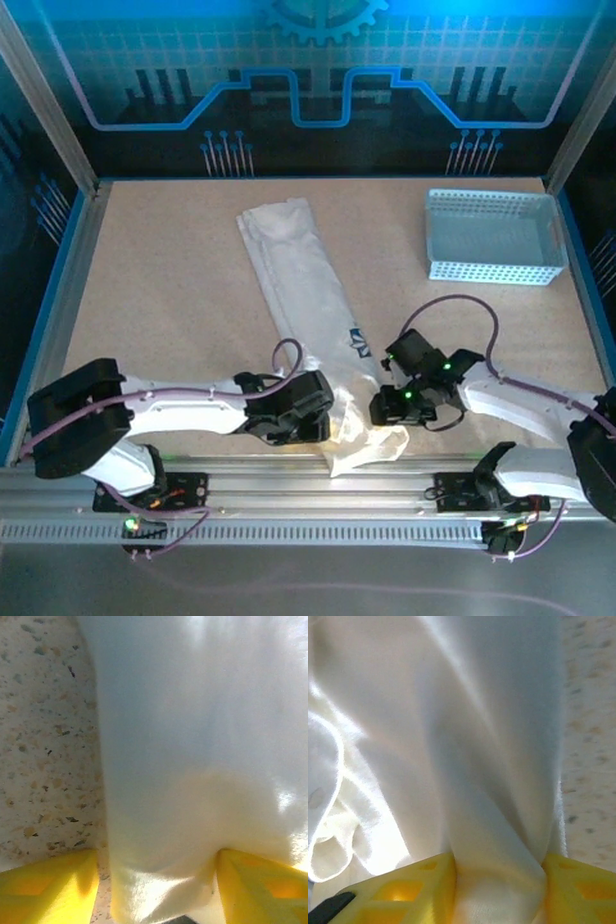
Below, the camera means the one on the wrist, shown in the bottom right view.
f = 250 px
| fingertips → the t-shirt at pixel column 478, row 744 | 5 cm |
